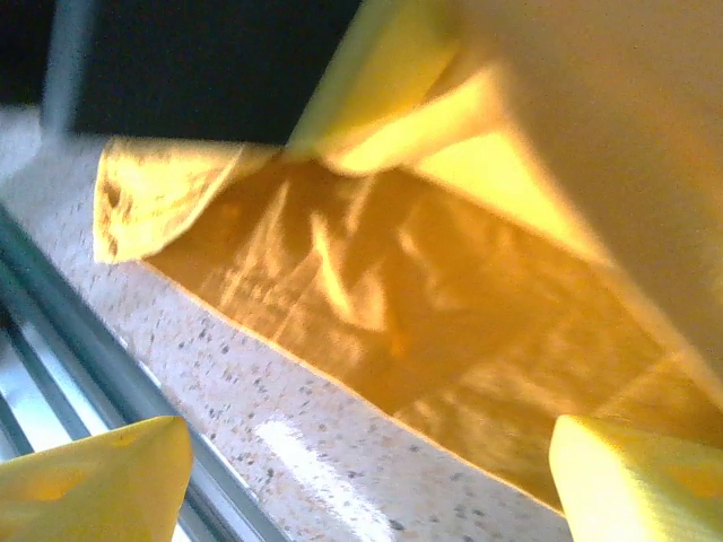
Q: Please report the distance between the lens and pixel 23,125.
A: Around 13.4in.
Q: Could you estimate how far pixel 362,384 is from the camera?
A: Around 6.7in.
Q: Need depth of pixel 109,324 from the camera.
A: Around 9.2in.
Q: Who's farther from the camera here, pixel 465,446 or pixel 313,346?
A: Pixel 313,346.
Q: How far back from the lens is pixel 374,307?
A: Around 7.1in.
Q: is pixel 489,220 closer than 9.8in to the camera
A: Yes.
